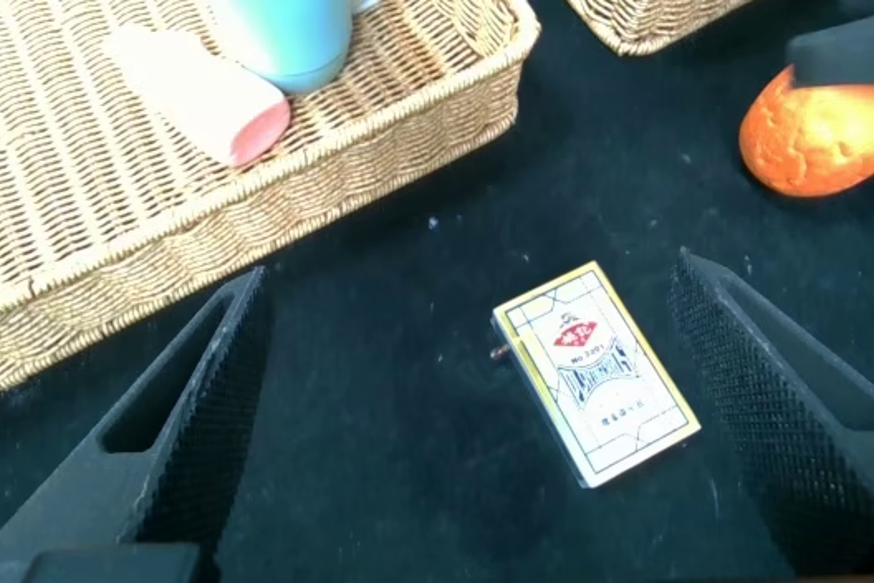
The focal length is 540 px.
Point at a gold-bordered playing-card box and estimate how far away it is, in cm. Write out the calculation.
Pixel: (616, 411)
Edge pixels: (547, 284), (643, 460)
Span in pixels = sqrt((643 - 547)^2 + (460 - 284)^2) = 200 px
Real span: about 9.5 cm
Distance from the camera = focal length * real span / span in pixels = 540 * 9.5 / 200 = 25.6 cm
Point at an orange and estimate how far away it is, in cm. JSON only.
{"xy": [823, 133], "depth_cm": 26.1}
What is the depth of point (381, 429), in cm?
27.2
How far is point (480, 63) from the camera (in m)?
0.26
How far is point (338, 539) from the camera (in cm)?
25.5
